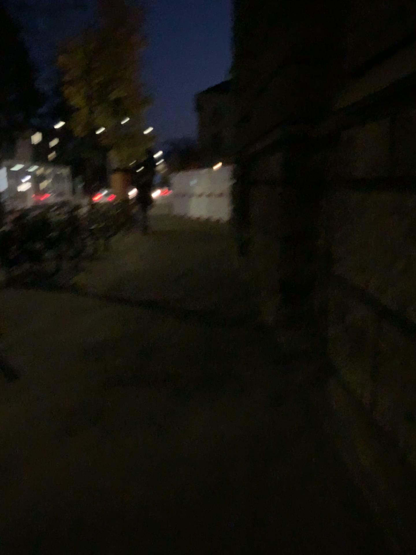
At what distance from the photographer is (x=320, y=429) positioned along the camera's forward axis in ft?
8.28

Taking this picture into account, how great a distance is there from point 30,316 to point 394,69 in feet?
13.8

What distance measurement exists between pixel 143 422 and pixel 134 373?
733mm

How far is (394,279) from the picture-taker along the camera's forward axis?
6.06ft

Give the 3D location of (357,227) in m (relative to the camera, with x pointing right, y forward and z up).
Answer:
(0.72, 2.24, 0.21)

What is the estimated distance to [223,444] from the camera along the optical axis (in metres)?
2.42

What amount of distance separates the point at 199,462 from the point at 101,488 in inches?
18.6

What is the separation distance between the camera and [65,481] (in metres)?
2.14

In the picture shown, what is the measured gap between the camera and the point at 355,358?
2279 mm

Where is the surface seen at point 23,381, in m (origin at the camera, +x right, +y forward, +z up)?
(-1.28, 3.25, -0.77)

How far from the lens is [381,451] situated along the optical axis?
200cm

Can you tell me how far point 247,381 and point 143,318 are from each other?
1.80 m

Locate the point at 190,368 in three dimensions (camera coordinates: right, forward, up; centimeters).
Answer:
(-12, 342, -72)

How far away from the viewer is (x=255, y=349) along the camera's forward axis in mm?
3748

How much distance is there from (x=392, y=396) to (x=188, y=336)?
244 centimetres

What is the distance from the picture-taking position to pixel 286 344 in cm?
377

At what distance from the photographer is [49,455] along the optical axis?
235cm
